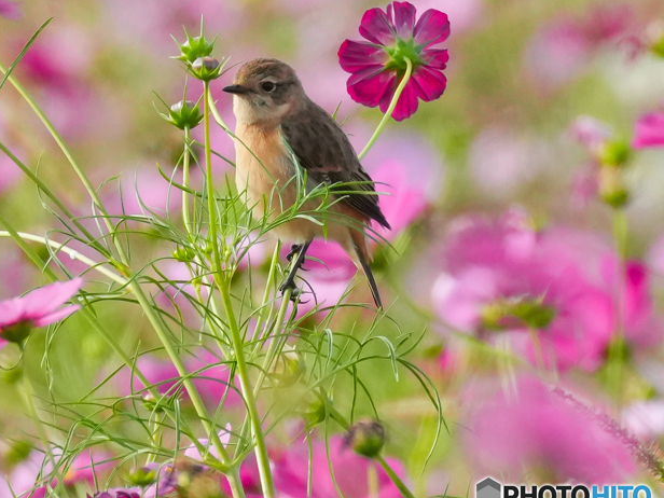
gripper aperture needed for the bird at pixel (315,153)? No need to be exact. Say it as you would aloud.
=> five centimetres
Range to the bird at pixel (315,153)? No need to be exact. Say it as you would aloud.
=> seventy-four centimetres
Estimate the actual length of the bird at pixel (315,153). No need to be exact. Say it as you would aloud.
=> thirteen centimetres
